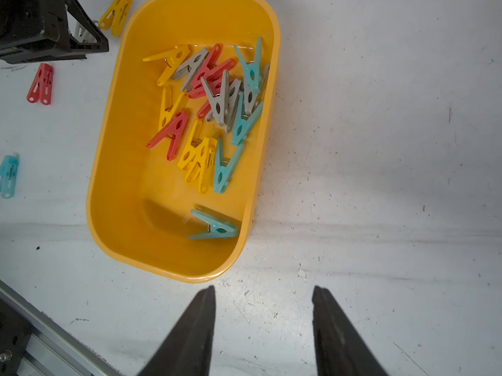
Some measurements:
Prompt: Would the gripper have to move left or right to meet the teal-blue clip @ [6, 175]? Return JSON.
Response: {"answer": "left"}

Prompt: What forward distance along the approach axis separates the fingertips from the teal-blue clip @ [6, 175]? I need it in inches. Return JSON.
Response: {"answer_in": 9}

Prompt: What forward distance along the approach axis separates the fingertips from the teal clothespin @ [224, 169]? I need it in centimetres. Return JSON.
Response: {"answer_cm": 17}

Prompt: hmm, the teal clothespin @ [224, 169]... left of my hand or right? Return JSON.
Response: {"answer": "left"}

